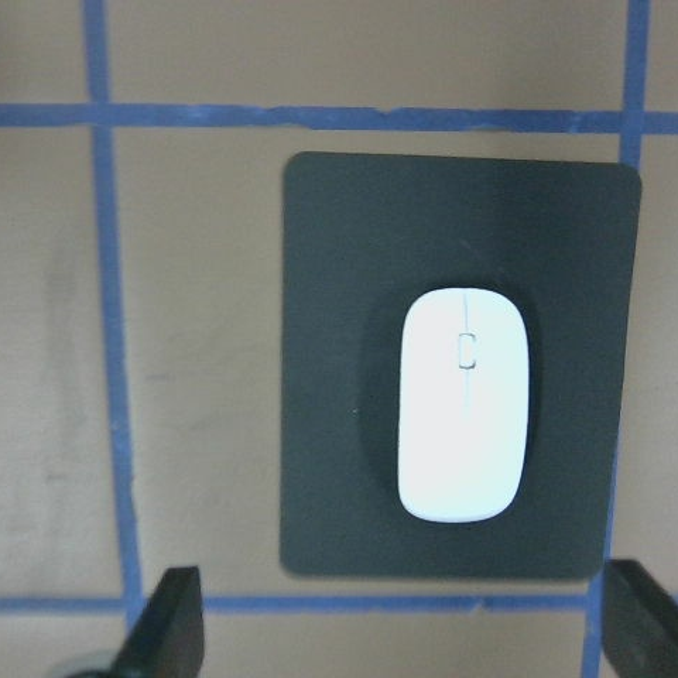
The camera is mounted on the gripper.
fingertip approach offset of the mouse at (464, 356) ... 134 mm
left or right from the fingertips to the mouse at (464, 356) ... Right
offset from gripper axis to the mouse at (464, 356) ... 38 mm right, then 35 mm up
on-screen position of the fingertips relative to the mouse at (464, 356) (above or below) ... Below
